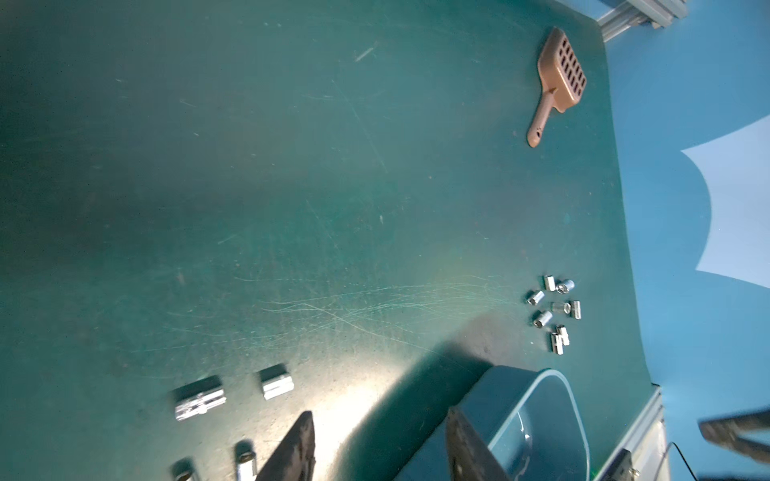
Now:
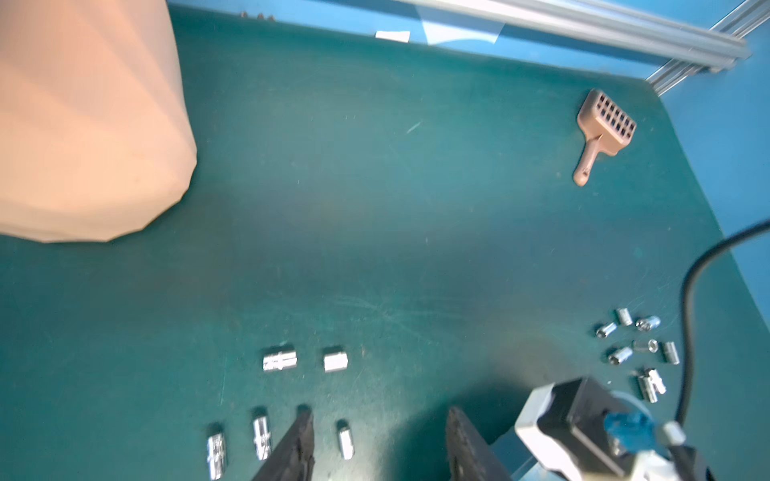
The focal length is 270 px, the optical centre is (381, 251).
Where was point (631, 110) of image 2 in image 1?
[583, 60]
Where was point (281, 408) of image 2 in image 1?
[212, 454]
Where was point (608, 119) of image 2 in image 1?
[566, 70]
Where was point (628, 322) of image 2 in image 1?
[552, 289]
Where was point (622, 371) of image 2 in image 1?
[542, 331]
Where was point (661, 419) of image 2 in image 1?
[563, 359]
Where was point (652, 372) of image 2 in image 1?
[562, 329]
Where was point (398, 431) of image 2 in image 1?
[353, 435]
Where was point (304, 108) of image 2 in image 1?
[192, 4]
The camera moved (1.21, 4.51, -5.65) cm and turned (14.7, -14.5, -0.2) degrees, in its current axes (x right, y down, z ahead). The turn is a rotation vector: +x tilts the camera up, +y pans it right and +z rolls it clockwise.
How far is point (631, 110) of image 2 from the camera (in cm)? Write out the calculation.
In image 1: (583, 60)
Lens distortion: small, but non-square pixels can throw off triangulation
Depth by eye ≈ 47.0 cm
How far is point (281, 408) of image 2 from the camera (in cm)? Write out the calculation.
In image 1: (212, 454)
Lens distortion: small, but non-square pixels can throw off triangulation
Depth by eye ≈ 21.0 cm
